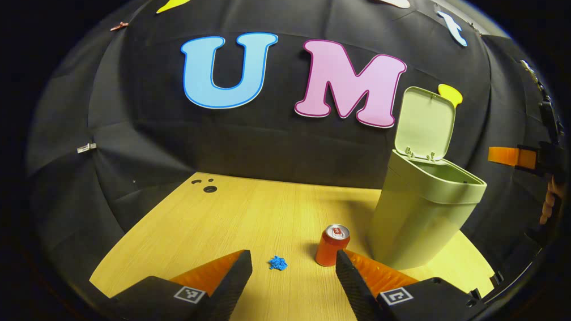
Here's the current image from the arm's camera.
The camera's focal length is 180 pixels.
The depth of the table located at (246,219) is 51 centimeters.
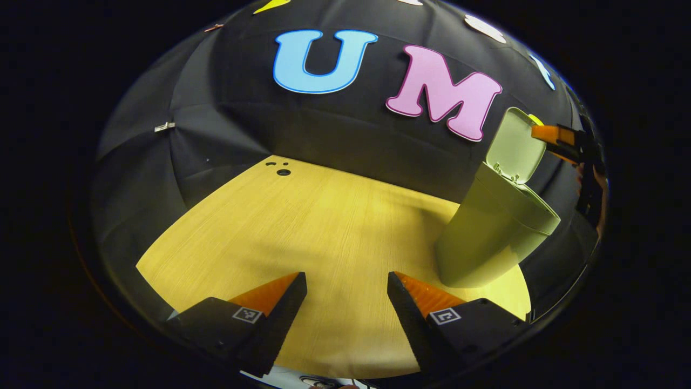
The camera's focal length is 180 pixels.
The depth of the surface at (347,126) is 53 centimeters.
